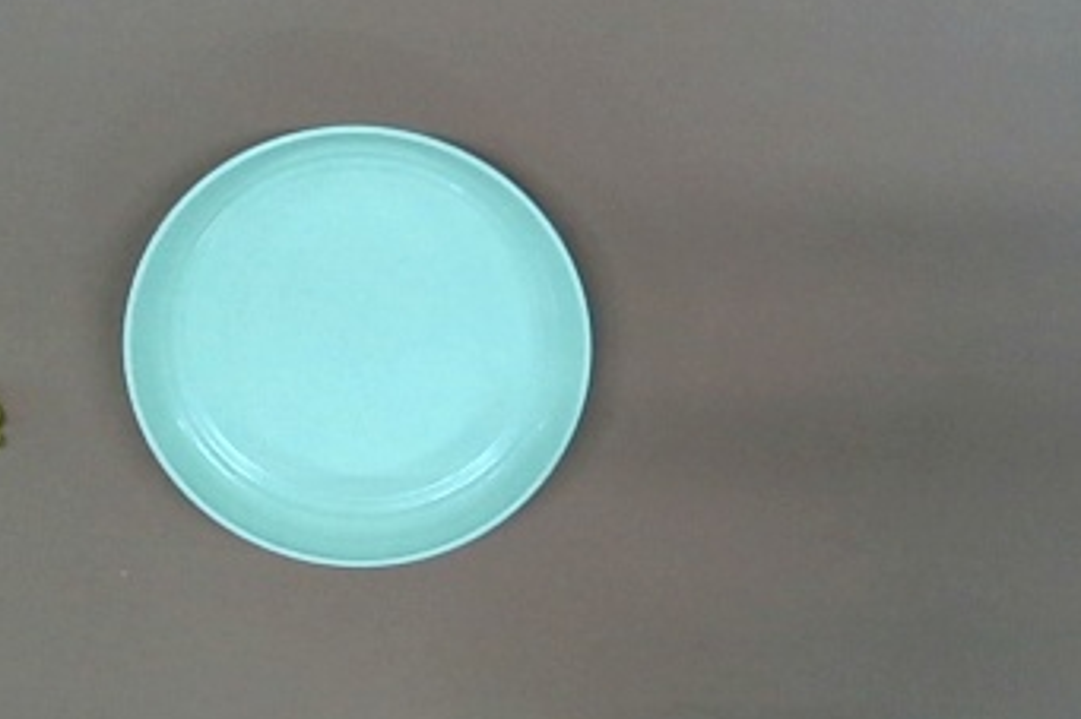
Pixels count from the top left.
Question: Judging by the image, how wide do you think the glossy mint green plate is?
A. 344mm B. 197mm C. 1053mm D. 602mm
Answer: B.

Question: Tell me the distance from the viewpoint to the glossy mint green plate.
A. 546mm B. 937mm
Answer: A.

